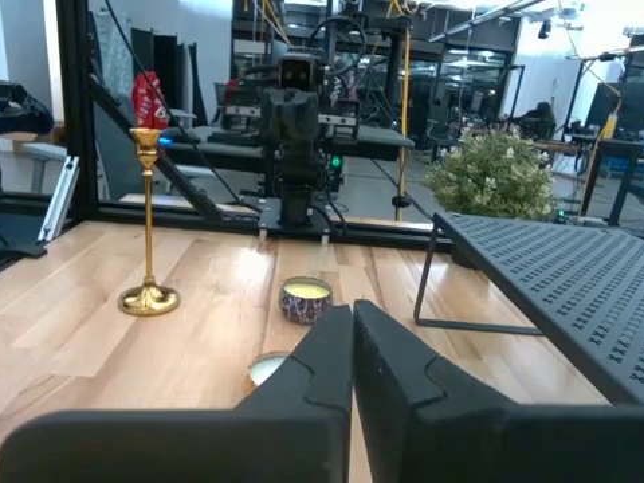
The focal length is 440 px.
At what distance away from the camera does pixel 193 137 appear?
4.192 ft

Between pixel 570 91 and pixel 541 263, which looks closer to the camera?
pixel 541 263

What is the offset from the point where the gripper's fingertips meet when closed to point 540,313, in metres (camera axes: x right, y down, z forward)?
(0.127, 0.025, 0.162)

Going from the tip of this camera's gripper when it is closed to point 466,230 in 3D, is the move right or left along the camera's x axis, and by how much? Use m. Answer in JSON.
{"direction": "right", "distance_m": 0.132}

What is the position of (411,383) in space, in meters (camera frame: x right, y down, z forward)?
(0.014, 0.022, 0.066)

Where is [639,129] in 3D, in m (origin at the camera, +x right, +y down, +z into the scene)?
(3.230, -1.140, 4.471)

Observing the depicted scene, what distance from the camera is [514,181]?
627mm

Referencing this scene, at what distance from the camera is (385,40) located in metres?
1.562

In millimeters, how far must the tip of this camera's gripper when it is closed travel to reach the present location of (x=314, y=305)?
370

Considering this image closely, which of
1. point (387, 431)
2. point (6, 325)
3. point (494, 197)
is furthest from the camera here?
point (494, 197)

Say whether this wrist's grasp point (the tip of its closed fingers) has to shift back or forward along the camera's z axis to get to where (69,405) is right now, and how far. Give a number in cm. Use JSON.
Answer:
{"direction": "forward", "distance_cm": 22.1}

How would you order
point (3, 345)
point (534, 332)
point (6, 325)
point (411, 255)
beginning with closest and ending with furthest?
point (3, 345), point (6, 325), point (534, 332), point (411, 255)

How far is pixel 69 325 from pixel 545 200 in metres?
0.636

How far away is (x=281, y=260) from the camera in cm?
65.7

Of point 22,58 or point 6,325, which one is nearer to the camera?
point 6,325

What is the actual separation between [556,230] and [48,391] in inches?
19.90

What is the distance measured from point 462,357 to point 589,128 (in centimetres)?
492.0

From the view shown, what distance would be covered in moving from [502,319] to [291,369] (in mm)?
546

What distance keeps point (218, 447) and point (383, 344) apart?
50mm

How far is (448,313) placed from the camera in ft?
1.833

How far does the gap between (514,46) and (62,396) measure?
5.547 meters

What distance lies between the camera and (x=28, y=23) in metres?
4.417

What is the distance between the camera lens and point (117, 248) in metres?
0.632

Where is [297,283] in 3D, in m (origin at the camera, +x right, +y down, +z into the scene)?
(-0.029, 0.050, 0.514)

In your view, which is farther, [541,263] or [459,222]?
[459,222]

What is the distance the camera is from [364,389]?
9.0cm

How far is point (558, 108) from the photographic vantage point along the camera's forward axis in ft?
15.982
